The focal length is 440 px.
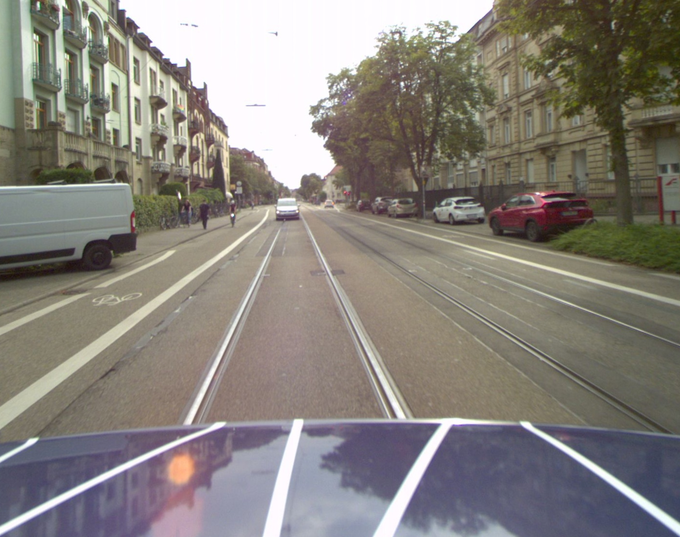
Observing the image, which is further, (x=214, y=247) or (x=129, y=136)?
(x=129, y=136)

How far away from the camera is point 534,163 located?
35353mm

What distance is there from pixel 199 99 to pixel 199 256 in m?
54.9

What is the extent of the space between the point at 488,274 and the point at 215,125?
230 ft

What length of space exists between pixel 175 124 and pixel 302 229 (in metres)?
29.5

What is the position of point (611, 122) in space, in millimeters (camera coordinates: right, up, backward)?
(7233, 3981, -12206)

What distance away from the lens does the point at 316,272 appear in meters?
10.6

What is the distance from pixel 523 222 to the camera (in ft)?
51.6

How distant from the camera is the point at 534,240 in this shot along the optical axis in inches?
598

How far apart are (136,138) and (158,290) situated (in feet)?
102

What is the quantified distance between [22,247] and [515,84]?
3729 centimetres

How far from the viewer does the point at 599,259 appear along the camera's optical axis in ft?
38.5

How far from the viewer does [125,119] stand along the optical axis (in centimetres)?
3225

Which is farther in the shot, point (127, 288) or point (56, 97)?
point (56, 97)

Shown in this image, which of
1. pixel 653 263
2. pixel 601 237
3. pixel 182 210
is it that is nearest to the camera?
pixel 653 263

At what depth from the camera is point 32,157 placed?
64.1ft

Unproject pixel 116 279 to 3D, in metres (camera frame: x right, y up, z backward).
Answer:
(-5.48, -0.27, -10.42)

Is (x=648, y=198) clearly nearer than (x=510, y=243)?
No

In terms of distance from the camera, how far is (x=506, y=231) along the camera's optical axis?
55.3ft

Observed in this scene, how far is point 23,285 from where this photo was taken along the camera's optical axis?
9.67m

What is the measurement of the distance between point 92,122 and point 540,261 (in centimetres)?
2707

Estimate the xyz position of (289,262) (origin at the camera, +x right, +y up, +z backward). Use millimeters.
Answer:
(-1403, 187, -11727)

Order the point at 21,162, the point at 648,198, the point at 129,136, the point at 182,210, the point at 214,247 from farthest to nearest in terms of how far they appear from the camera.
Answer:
the point at 129,136, the point at 182,210, the point at 648,198, the point at 21,162, the point at 214,247
